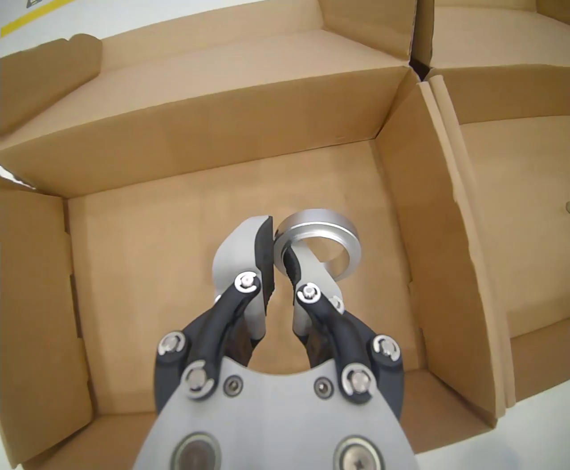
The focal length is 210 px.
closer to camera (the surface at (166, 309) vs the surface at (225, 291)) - the surface at (225, 291)
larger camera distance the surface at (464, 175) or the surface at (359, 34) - the surface at (359, 34)
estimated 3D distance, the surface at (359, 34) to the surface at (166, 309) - 0.294 m
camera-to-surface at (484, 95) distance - 0.154 m
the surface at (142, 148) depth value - 0.157 m
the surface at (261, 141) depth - 0.171 m
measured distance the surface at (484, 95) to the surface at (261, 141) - 0.182 m
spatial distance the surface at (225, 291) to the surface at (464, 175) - 0.145 m
